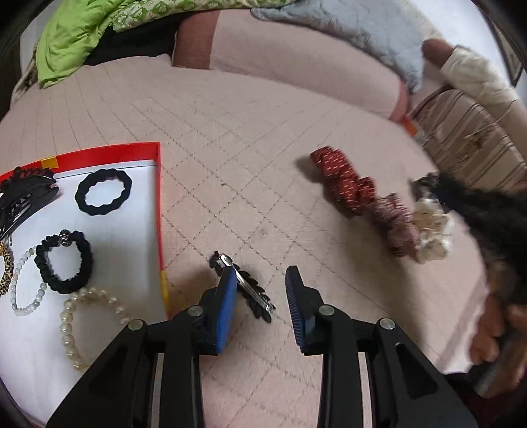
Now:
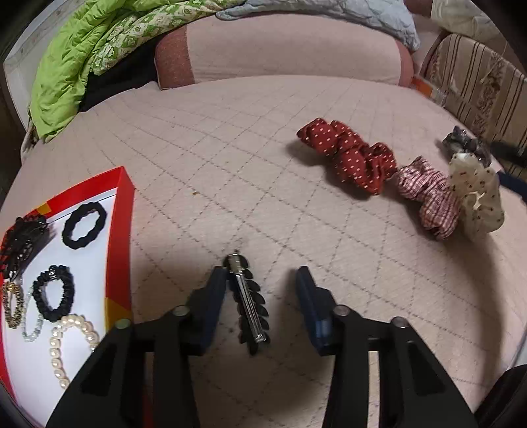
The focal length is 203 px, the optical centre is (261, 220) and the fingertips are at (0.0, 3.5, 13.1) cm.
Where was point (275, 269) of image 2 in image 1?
[287, 257]
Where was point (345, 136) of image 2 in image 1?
[347, 167]
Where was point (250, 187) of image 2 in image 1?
[268, 189]
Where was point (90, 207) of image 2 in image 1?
[111, 173]
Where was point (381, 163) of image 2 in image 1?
[366, 193]
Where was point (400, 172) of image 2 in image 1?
[377, 202]
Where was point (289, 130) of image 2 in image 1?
[298, 145]
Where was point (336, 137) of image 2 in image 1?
[341, 166]
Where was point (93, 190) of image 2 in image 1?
[118, 157]
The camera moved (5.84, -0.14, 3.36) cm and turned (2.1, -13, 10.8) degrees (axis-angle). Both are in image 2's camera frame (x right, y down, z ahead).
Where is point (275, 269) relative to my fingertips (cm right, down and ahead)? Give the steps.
Match in image 1: (287, 257)
Lens distortion: small
With the camera's turn undone = (287, 257) rotated by (-2.1, 13, -10.8) degrees = (344, 257)
Shift in x = 344 − 275 = 69 px
Pixels from centre = 344 − 261 = 83 px
Depth = (focal length × move right − pixels from centre × move ahead) / shift = (203 × 5.84 − 83 × 3.36) / 69 = (1185.52 − 278.88) / 69 = 906.64 / 69 = 13.1 cm
Right of the camera = (x − centre x) × depth / focal length = (275 − 261) × 13.1 / 203 = 0.9 cm
Down from the camera = (y − centre y) × depth / focal length = (269 − 220) × 13.1 / 203 = 3.2 cm
From the fingertips = (right, down, depth) − fingertips = (0.9, 3.2, 13.1) − (0.0, 3.5, 13.1) = (0.9, -0.3, 0.0) cm
Is that point where the fingertips would close? yes
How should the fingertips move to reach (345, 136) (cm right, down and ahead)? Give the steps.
Match in image 1: (347, 167)
Lens distortion: significant, but it mostly cancels in the depth
With the camera's turn undone = (347, 167) rotated by (-2.1, 13, -10.8) degrees = (394, 147)
Shift in x = 394 − 345 = 49 px
Pixels from centre = 394 − 261 = 133 px
Depth = (focal length × move right − pixels from centre × move ahead) / shift = (203 × 5.84 − 133 × 3.36) / 49 = (1185.52 − 446.88) / 49 = 738.64 / 49 = 15.1 cm
Right of the camera ≈ 7.2 cm
Down from the camera ≈ -7.1 cm
From the fingertips = (right, down, depth) − fingertips = (7.2, -7.1, 15.1) − (0.0, 3.5, 13.1) = (7.2, -10.6, 2.0) cm
Is that point where the fingertips would close? no
